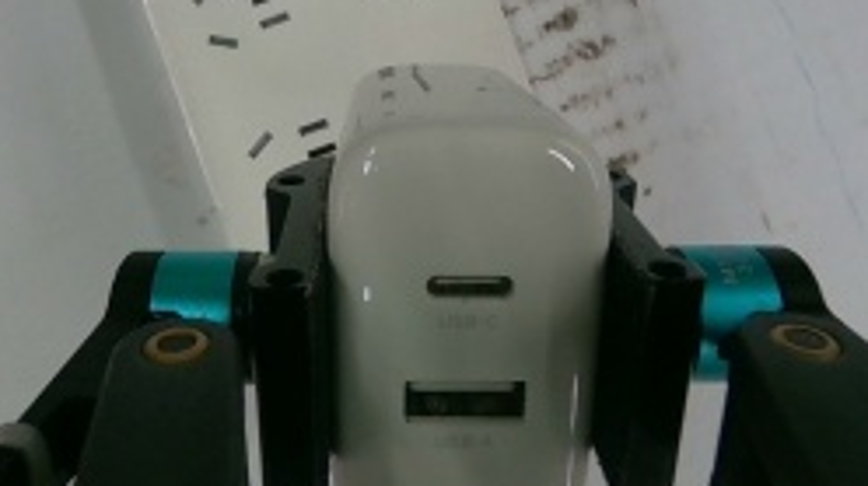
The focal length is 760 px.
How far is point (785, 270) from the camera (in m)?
0.09
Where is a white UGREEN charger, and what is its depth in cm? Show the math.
Location: (470, 190)
Opposite edges: (334, 305), (596, 305)
Apparent size = 596 − 334 = 262 px
True size ≈ 2.9 cm
Depth = focal length × true size ÷ apparent size = 760 × 2.9 ÷ 262 = 8.4 cm
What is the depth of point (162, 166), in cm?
22.2
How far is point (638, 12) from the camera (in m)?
0.22
